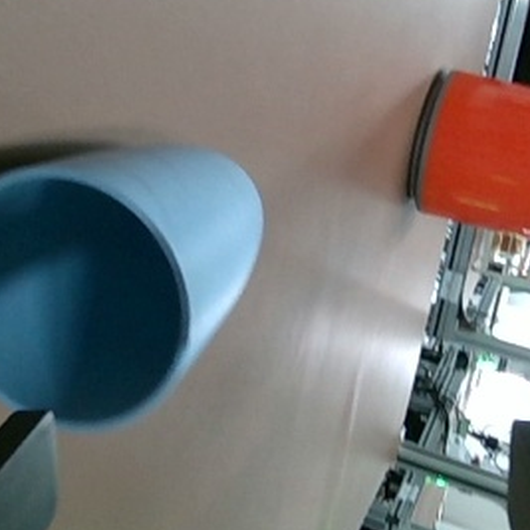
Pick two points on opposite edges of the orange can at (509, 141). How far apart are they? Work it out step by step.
True size ≈ 16.6 cm
Opposite edges: (491, 227), (522, 85)
Size in the image = √((522 - 491)² + (227 - 85)²) = 145 px
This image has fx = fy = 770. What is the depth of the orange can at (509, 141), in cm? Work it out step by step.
Depth = focal length · true size / size in the image = 770 · 16.6 / 145 = 88.2 cm
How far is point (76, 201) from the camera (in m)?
0.266
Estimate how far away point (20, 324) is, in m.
0.246
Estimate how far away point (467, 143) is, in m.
0.862
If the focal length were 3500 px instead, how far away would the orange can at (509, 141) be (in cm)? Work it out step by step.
Depth = focal length · true size / size in the image = 3500 · 16.6 / 145 = 400.7 cm
